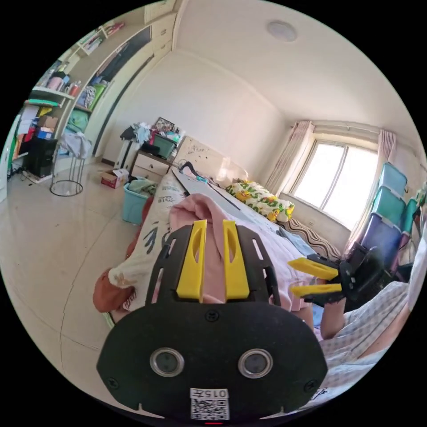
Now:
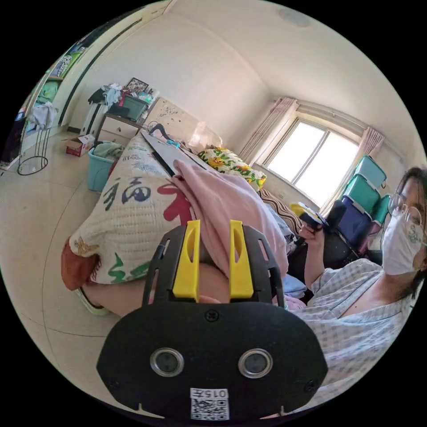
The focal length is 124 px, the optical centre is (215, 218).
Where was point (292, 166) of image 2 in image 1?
[318, 191]
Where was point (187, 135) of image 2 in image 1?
[214, 171]
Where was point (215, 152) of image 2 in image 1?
[242, 186]
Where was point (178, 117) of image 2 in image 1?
[204, 154]
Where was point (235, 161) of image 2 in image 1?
[262, 192]
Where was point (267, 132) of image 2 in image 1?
[289, 160]
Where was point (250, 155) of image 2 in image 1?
[276, 185]
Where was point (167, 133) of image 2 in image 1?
[196, 169]
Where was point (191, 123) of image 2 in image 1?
[217, 159]
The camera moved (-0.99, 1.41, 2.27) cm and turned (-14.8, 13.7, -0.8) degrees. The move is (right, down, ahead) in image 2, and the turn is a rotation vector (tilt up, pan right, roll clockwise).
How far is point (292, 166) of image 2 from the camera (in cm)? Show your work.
Match in image 1: (318, 191)
Lens distortion: too large to triangulate
Depth by eye ~ 227.0 cm
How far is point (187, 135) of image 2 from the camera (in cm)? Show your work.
Match in image 1: (214, 171)
Lens distortion: too large to triangulate
Depth by eye ~ 228.8 cm
